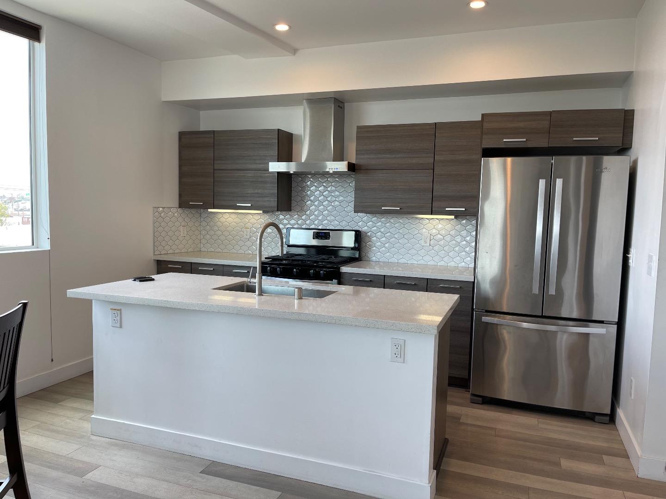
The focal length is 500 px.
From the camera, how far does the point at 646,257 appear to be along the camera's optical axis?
2.92 metres

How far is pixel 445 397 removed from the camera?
2.85 m

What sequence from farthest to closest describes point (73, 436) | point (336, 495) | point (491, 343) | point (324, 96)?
point (324, 96), point (491, 343), point (73, 436), point (336, 495)

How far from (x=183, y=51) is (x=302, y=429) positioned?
3660 millimetres

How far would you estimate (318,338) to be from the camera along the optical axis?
8.45 feet

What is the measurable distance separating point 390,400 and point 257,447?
83 centimetres

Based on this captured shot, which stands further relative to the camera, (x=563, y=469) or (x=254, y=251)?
(x=254, y=251)

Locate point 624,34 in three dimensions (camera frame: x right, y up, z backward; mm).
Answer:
(2069, 1527, -3527)

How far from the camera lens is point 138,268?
4812 millimetres

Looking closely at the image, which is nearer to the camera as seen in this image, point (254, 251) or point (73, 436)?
point (73, 436)

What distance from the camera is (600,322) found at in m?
3.50

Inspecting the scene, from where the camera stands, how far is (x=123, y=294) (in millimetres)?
2826

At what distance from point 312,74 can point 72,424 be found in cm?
332

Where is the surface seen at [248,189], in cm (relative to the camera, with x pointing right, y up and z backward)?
(-84, 60, -494)

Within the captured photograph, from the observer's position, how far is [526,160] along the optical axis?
11.8 feet

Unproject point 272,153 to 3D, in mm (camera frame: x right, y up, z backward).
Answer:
(-592, 934, -4832)

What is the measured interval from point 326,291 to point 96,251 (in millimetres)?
2330

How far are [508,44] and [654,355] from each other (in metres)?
2.46

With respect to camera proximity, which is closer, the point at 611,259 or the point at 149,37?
the point at 611,259

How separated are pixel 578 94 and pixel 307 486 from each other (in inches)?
144

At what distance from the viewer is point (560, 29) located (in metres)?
3.67

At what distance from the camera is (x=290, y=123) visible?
513 cm

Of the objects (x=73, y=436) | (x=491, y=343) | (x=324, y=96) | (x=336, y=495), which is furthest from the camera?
(x=324, y=96)
